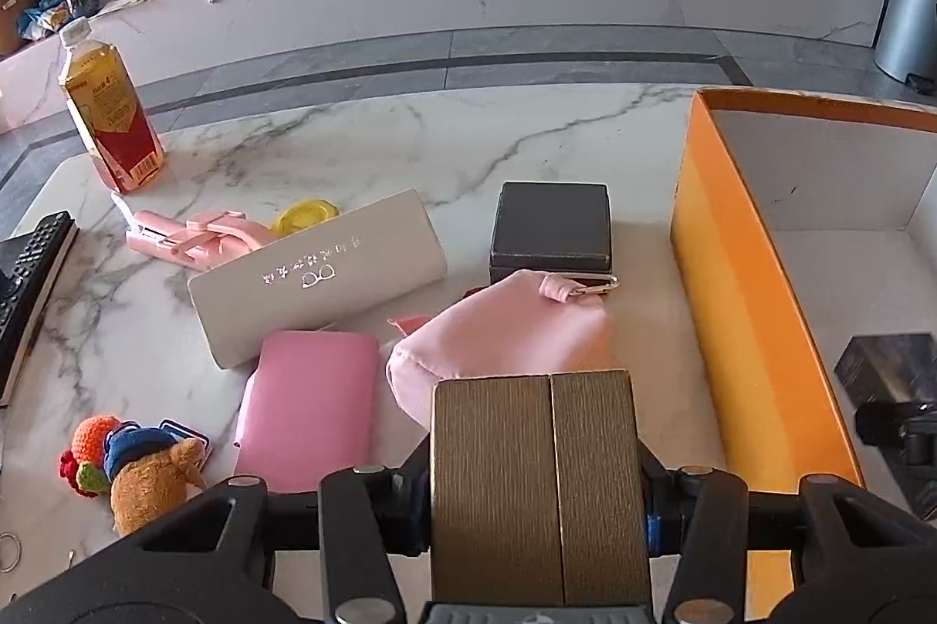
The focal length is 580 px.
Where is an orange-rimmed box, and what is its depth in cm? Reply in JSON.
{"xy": [828, 218], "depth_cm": 38.8}
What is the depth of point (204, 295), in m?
0.301
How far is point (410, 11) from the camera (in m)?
1.498
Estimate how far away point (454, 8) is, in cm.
150.1
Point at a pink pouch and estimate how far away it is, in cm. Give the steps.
Position in the image: (532, 323)
Edge pixels: (387, 378), (603, 306)
Size in pixels = sqrt((603 - 387)^2 + (378 - 306)^2) = 228 px
True size: about 11.8 cm
Depth = focal length * true size / size in pixels = 580 * 11.8 / 228 = 30.0 cm
